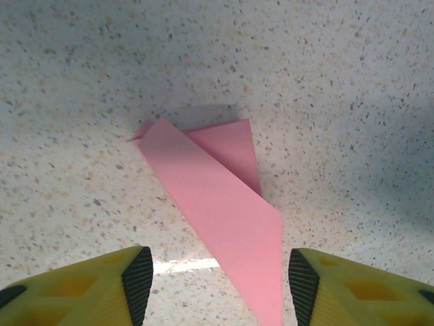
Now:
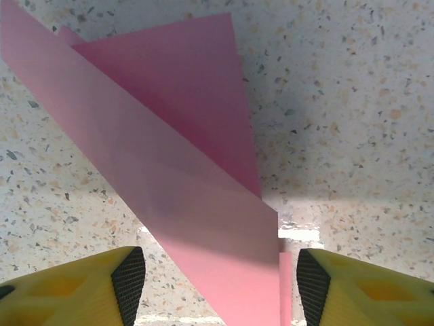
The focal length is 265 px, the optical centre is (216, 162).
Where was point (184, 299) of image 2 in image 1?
[212, 295]
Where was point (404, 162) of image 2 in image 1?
[331, 189]
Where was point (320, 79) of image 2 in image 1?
[287, 147]
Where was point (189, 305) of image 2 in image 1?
[215, 299]
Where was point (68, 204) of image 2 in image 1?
[135, 234]
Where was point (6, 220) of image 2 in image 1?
[83, 252]
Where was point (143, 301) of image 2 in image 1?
[183, 303]
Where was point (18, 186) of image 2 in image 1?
[98, 224]
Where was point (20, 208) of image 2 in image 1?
[96, 242]
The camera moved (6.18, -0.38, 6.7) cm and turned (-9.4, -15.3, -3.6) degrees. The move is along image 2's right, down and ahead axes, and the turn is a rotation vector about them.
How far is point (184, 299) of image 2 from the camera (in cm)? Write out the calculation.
Same point in image 1: (212, 295)
Lens distortion: small
Without the rotation = (212, 295) rotated by (9.4, 15.3, 3.6) degrees = (275, 249)
Parallax in x = 275 − 184 = 91 px
Pixels from centre = 275 − 216 = 59 px
Depth = (focal length × move right − pixels from centre × move ahead) / parallax = (265 × 6.18 − 59 × 6.7) / 91 = (1637.7 − 395.3) / 91 = 1242.4 / 91 = 13.7 cm
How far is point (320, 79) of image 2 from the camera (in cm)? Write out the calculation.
Same point in image 1: (287, 147)
Lens distortion: small
Without the rotation = (287, 147) rotated by (9.4, 15.3, 3.6) degrees = (376, 105)
Parallax in x = 376 − 320 = 56 px
Pixels from centre = 376 − 216 = 160 px
Depth = (focal length × move right − pixels from centre × move ahead) / parallax = (265 × 6.18 − 160 × 6.7) / 56 = (1637.7 − 1072) / 56 = 565.7 / 56 = 10.1 cm
